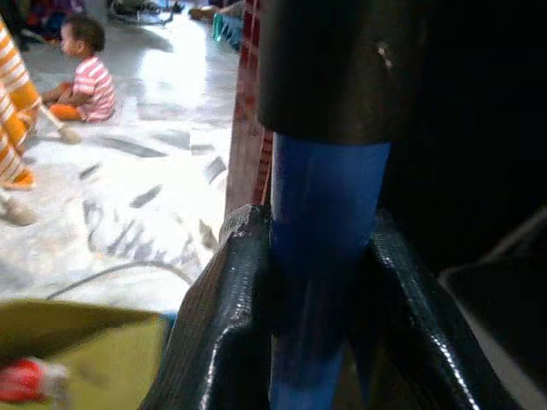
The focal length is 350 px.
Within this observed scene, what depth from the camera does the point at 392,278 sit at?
0.064 metres

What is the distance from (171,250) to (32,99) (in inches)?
27.19

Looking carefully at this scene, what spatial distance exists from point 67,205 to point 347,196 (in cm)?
132.2

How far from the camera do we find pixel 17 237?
3.414ft

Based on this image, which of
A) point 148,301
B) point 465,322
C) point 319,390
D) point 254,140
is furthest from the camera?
point 148,301

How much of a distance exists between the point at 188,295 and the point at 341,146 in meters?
0.040

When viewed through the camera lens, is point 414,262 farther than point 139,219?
No

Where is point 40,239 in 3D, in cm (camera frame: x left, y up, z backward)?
(70.2, -11.2, -104.8)

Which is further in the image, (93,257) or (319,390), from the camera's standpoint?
(93,257)

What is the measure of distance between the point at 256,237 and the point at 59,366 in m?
0.680

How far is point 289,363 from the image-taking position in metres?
0.088

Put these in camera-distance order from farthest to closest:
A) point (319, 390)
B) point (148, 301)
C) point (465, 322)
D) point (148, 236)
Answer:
point (148, 236), point (148, 301), point (319, 390), point (465, 322)

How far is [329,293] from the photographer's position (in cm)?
7.1

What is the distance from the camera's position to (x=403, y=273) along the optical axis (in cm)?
6.4

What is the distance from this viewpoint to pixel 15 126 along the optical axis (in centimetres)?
110.4

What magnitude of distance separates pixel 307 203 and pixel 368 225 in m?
0.015

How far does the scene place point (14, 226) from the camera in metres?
1.070

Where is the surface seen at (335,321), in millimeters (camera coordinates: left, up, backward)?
(-14, -27, -77)

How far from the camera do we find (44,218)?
1.116 metres

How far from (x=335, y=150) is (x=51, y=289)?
1085mm

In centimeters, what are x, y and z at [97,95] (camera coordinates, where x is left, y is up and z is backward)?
(78.0, 47.7, -153.5)

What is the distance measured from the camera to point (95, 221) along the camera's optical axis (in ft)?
3.728
